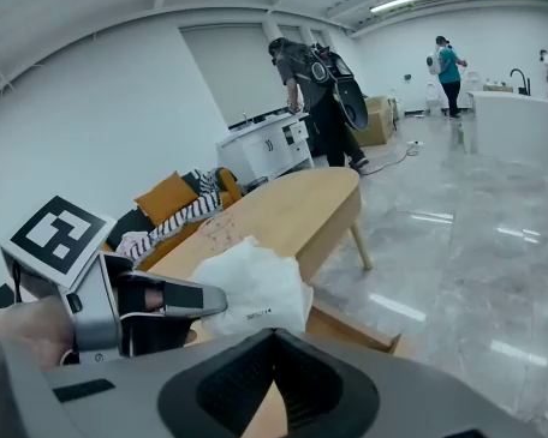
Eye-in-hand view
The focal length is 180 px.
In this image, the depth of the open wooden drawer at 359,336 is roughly 9.4in.
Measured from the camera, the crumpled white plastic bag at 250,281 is 7.2in away.
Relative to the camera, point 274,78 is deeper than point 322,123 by 47.3in.
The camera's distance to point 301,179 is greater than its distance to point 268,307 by 21.4in.
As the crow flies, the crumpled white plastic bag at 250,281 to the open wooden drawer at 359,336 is 8.4in.
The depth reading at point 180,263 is 19.3in.
